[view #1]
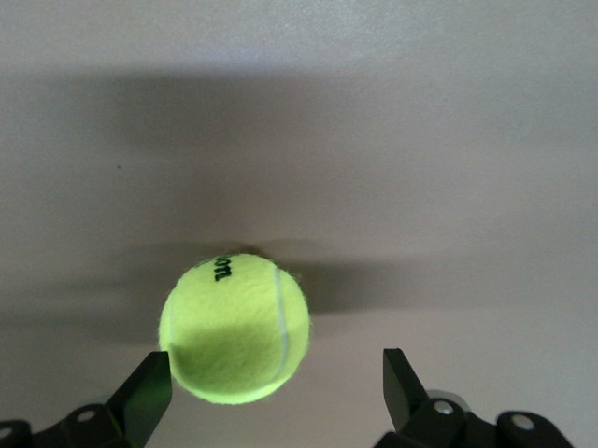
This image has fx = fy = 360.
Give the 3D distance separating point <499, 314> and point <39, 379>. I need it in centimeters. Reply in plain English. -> Point <499, 314> and point <39, 379> are 28.2 cm apart.
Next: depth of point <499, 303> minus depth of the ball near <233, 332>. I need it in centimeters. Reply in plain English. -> Point <499, 303> is more remote from the camera than the ball near <233, 332> by 7.3 cm.
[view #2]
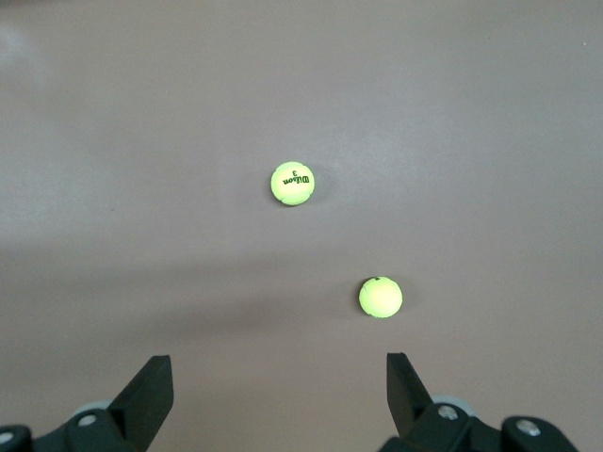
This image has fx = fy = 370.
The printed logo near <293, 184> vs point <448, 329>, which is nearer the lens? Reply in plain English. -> From the camera's viewpoint, the closer of the printed logo near <293, 184> and point <448, 329> is the printed logo near <293, 184>.
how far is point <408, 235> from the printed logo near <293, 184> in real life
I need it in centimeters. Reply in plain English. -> The distance from the printed logo near <293, 184> to point <408, 235> is 22.2 cm.
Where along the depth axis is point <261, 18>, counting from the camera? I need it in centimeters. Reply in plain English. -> The range from the camera to point <261, 18> is 59.3 cm.
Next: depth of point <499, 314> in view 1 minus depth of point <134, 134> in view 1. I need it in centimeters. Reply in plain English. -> Seen from the camera, point <499, 314> in view 1 lies further off than point <134, 134> in view 1 by about 6.0 cm.
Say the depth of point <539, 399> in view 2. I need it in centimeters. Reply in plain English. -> The distance from the camera to point <539, 399> in view 2 is 64.9 cm.
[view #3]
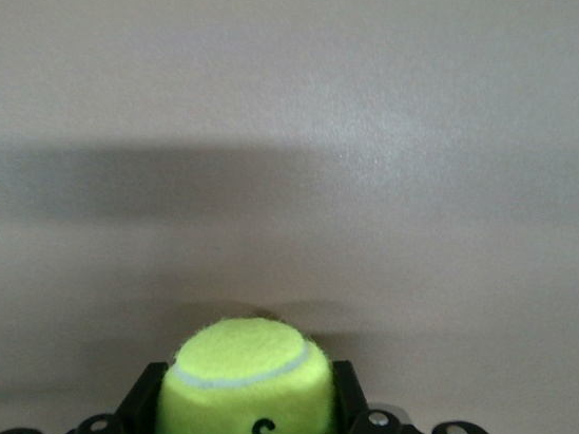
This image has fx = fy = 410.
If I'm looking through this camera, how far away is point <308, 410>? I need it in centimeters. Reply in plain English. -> Looking through the camera, point <308, 410> is about 12.2 cm away.
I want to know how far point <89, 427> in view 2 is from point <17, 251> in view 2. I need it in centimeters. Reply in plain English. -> Measured point to point, point <89, 427> in view 2 and point <17, 251> in view 2 are 67.5 cm apart.
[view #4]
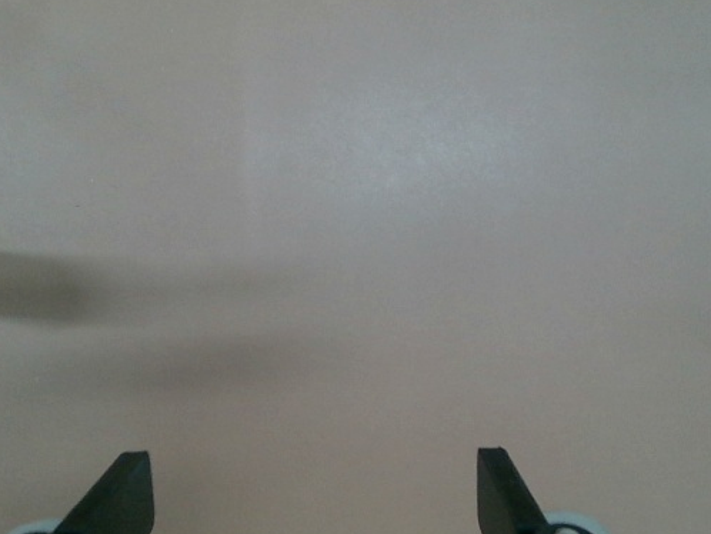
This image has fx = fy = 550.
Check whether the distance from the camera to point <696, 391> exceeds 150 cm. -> no
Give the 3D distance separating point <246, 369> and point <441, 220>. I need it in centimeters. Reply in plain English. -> The estimated distance from point <441, 220> to point <246, 369> is 28.5 cm.
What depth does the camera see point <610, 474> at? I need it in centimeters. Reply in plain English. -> Relative to the camera, point <610, 474> sits at a depth of 69.7 cm.
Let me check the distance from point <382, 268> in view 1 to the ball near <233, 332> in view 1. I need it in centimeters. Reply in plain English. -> The distance of point <382, 268> in view 1 from the ball near <233, 332> in view 1 is about 9.3 cm.
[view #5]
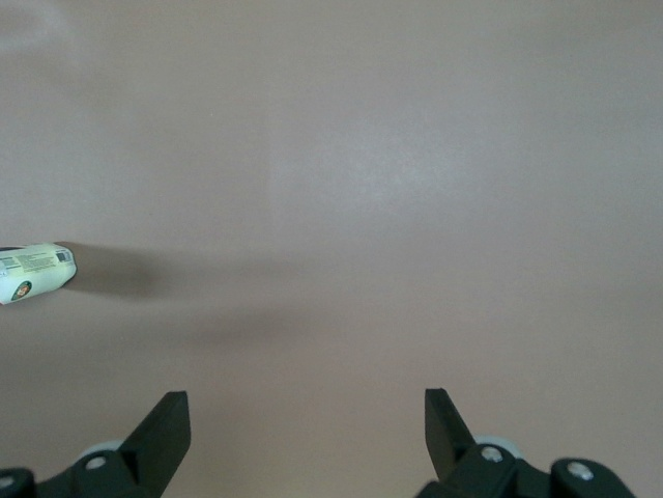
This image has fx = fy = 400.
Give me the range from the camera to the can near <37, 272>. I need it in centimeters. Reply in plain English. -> Seen from the camera, the can near <37, 272> lies at a depth of 52.6 cm.
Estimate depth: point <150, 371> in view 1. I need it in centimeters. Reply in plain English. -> The distance between the lens and point <150, 371> in view 1 is 13.1 cm.
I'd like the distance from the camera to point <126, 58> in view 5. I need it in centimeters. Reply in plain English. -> The camera sees point <126, 58> in view 5 at a depth of 59.1 cm.
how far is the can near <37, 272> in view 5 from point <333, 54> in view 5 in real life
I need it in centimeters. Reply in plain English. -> A straight line from point <333, 54> in view 5 to the can near <37, 272> in view 5 would be 51.3 cm long.
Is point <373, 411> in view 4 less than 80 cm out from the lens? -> yes
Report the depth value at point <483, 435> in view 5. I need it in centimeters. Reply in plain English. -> The photo places point <483, 435> in view 5 at a depth of 67.8 cm.
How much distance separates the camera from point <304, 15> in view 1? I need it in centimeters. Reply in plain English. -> Point <304, 15> in view 1 sits 14.5 cm from the camera.
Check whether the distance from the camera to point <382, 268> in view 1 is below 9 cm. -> no
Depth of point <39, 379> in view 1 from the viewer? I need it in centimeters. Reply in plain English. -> Point <39, 379> in view 1 sits 21.6 cm from the camera.
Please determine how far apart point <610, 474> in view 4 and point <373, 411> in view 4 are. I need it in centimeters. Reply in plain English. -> A straight line from point <610, 474> in view 4 to point <373, 411> in view 4 would be 31.4 cm long.
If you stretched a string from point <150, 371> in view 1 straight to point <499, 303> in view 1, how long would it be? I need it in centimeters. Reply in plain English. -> The real-world distance between point <150, 371> in view 1 and point <499, 303> in view 1 is approximately 19.4 cm.
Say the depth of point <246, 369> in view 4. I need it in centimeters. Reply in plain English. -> The scene depth at point <246, 369> in view 4 is 64.5 cm.
